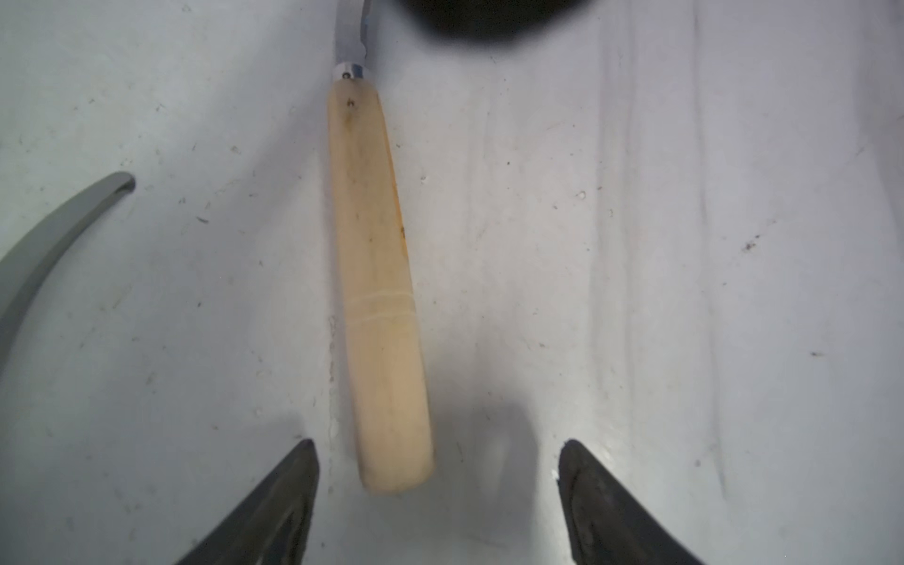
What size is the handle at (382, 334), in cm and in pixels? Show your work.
Physical span ≈ 13.1 cm
Edge pixels: (356, 78), (399, 491)
Span in pixels = √((399 - 356)² + (491 - 78)²) = 415 px
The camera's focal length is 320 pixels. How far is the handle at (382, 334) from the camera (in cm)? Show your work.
Depth = focal length × physical span / span in pixels = 320 × 13.1 / 415 = 10.1 cm
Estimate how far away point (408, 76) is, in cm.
14.1
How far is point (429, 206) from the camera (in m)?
0.129
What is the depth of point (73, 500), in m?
0.103
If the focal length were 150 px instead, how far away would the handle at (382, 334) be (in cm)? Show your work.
Depth = focal length × physical span / span in pixels = 150 × 13.1 / 415 = 4.7 cm
